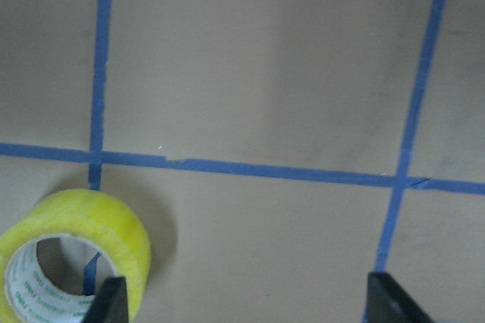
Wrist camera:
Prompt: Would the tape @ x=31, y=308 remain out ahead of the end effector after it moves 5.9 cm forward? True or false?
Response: true

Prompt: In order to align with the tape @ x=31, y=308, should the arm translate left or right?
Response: left

